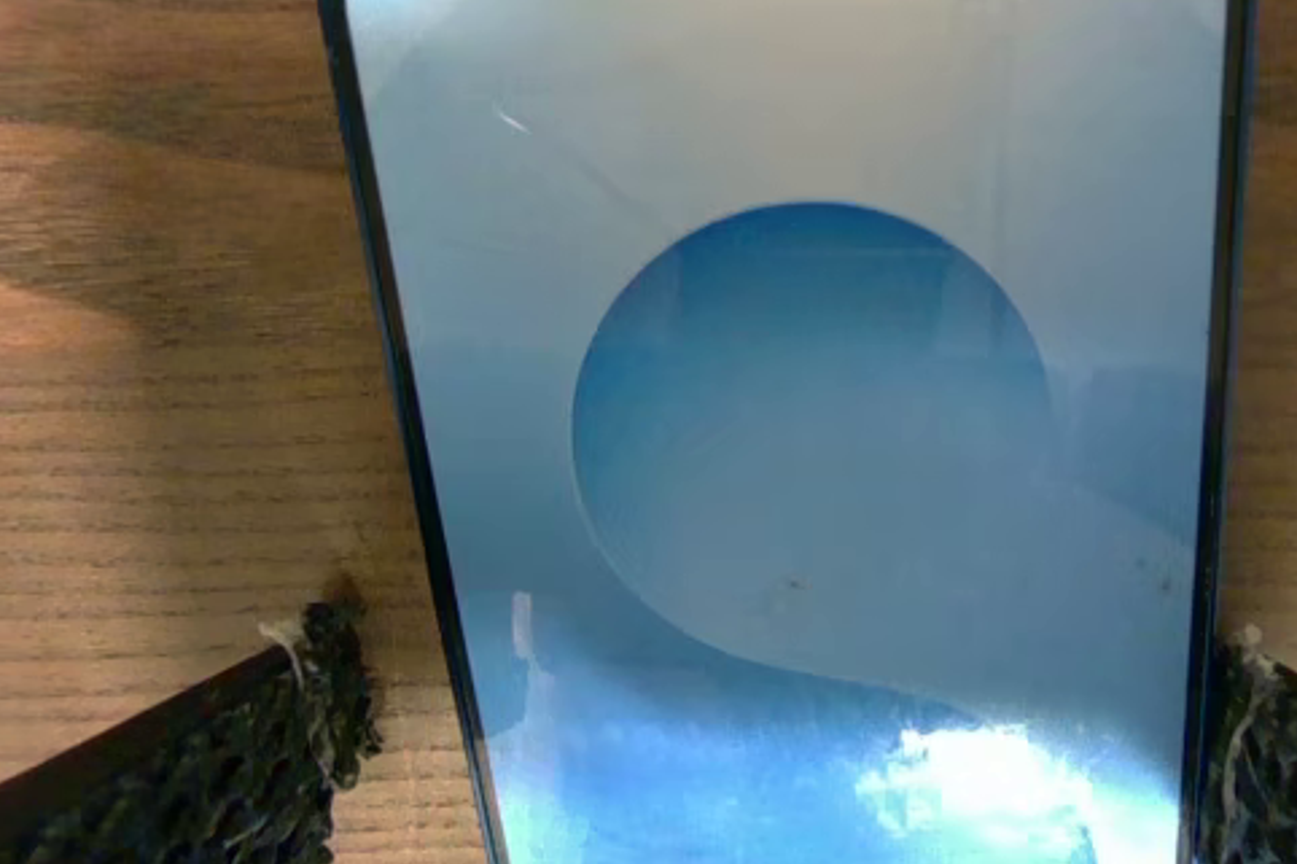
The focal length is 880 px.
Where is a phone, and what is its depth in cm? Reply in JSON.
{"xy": [797, 152], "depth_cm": 7.9}
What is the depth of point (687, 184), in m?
0.08
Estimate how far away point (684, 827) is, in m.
0.10
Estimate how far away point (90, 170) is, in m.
0.08
